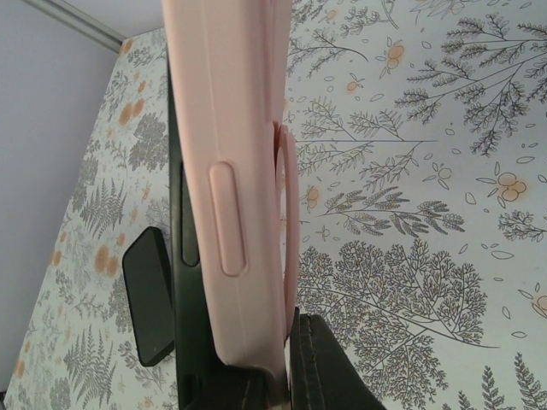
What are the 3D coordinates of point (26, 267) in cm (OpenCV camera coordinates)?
(-47.3, 12.1, 70.3)

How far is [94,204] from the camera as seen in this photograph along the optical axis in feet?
1.98

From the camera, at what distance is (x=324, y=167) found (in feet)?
1.01

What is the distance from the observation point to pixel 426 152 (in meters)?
0.25

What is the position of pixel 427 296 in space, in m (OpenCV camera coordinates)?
(0.098, 0.058, 0.230)

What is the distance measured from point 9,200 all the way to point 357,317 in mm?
680

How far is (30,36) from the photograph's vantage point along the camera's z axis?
0.64 m

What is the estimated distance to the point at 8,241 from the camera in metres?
0.68

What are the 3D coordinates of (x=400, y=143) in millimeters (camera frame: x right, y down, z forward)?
(93, -45, 269)

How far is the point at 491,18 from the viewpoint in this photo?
0.25m

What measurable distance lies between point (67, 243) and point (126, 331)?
0.28 metres

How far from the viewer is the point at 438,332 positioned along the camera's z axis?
0.724 feet

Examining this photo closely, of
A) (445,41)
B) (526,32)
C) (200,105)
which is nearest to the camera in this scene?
(200,105)

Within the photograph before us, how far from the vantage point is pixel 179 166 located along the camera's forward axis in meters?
0.06

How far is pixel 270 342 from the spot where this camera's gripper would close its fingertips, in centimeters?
3.5

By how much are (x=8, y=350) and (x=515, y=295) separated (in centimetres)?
85.9

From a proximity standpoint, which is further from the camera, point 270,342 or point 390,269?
point 390,269

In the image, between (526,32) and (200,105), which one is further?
(526,32)

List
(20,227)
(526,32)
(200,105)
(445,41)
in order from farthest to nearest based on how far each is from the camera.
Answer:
(20,227)
(445,41)
(526,32)
(200,105)

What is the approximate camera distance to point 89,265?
0.56 meters

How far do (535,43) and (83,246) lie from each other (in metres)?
0.62

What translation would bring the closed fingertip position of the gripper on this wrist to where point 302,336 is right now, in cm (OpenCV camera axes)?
(0.3, -0.7, -1.7)

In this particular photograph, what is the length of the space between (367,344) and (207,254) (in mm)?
223

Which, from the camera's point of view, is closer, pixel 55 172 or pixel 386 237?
pixel 386 237

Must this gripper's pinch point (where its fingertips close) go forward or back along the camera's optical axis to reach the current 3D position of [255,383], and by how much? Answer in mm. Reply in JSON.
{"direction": "back", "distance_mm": 30}

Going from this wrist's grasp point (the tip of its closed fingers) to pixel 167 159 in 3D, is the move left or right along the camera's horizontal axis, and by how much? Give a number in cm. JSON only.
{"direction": "left", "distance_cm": 14.3}

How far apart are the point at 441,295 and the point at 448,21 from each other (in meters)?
0.20
